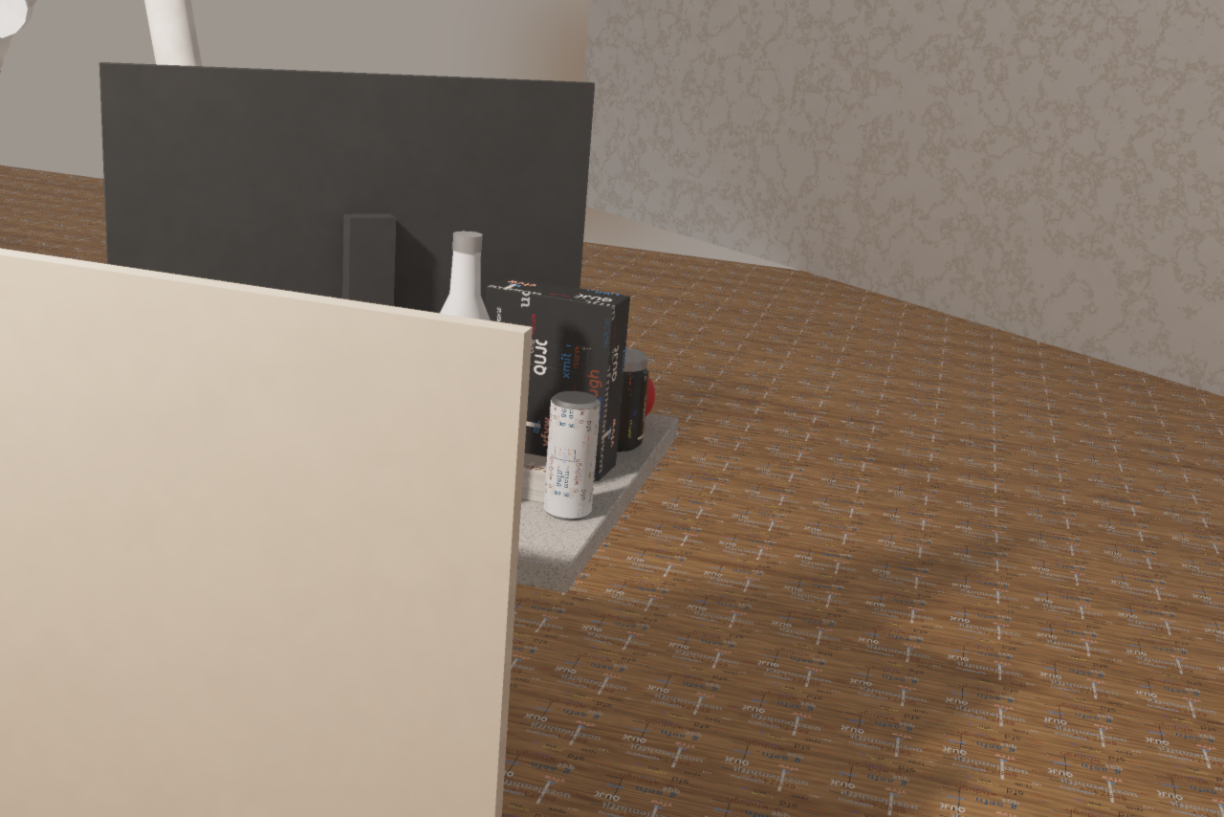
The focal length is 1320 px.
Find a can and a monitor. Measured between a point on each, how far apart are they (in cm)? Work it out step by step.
Can: at (571, 455), depth ≈ 141.6 cm
Monitor: at (343, 178), depth ≈ 152.4 cm
Offset in the image plane ≈ 41.2 cm
Depth offset = 152.4 - 141.6 = 10.8 cm
Distance = √(offset in the image plane² + depth offset²) = √(41.2² + 10.8²) = 42.6 cm
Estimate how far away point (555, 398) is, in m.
1.417
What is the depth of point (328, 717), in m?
1.184
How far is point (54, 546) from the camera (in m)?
1.210
